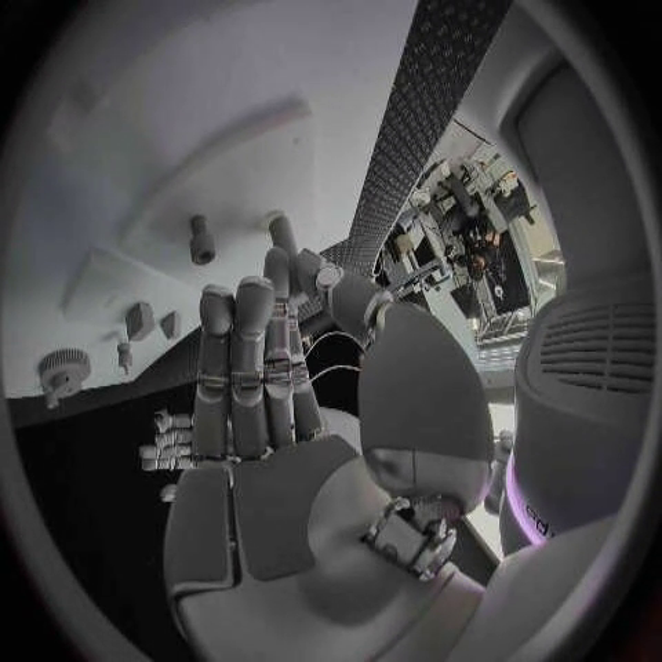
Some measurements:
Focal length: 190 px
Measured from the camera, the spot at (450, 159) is 1274mm away.
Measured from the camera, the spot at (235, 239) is 118mm away.
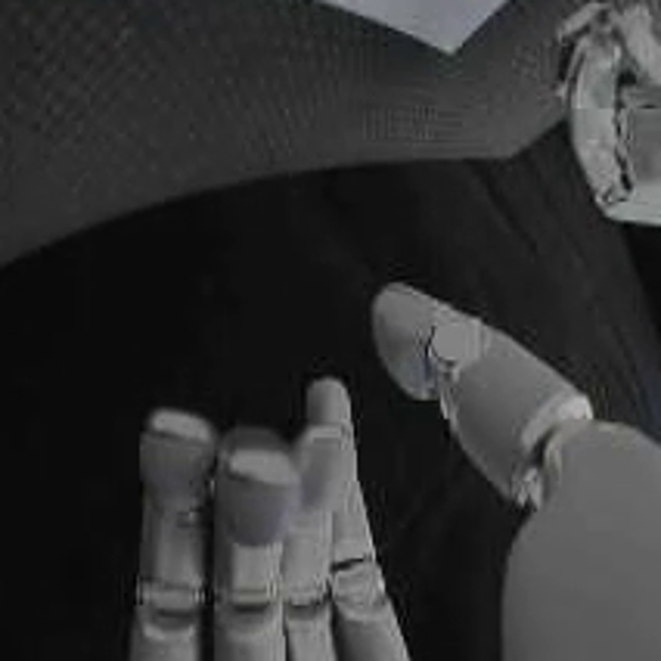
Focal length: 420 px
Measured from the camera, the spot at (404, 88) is 364mm away.
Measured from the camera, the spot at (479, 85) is 421mm away.
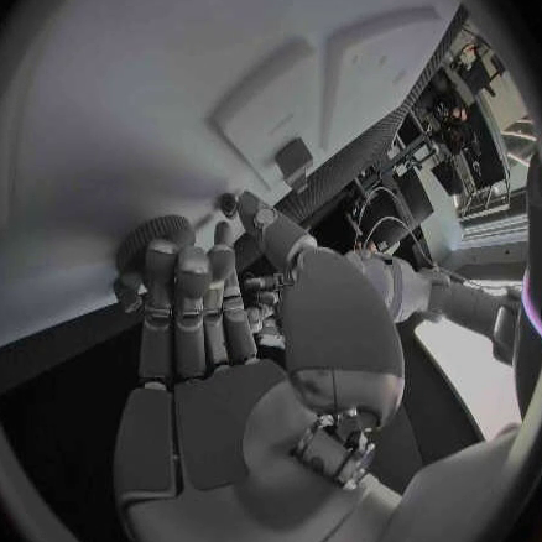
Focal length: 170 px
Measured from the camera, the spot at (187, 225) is 105mm away.
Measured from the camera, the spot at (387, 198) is 934mm away.
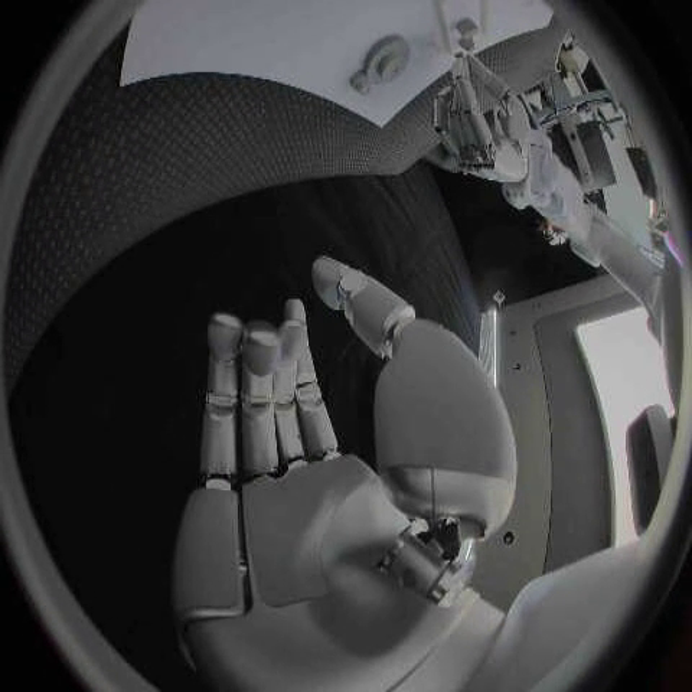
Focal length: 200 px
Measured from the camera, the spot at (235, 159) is 165mm away.
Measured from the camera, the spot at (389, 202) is 1186mm away.
